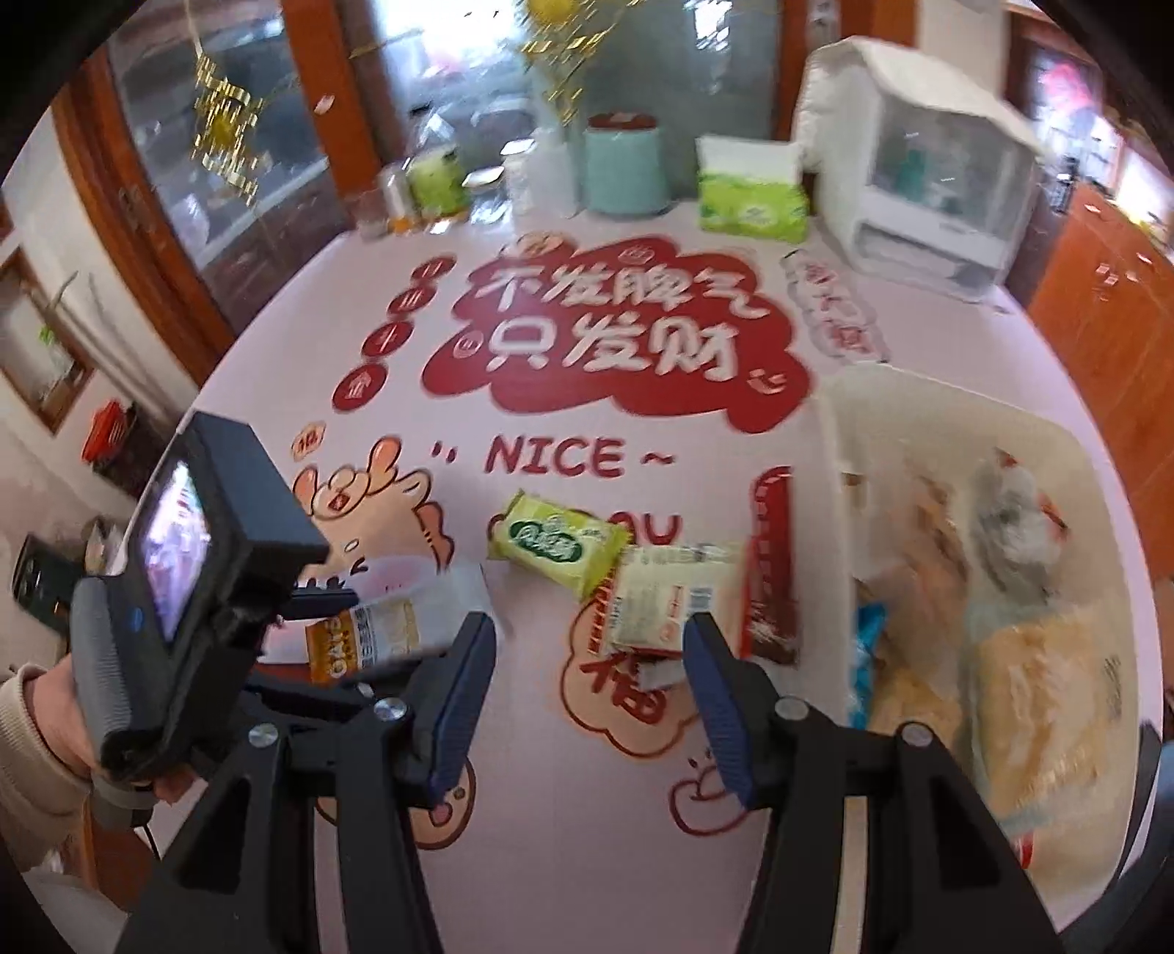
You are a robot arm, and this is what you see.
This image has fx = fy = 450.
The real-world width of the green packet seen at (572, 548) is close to 0.040 meters.
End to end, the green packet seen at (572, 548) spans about 0.068 meters.
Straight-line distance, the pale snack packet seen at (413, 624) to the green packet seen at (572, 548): 0.094 meters.
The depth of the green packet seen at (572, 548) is 0.238 meters.
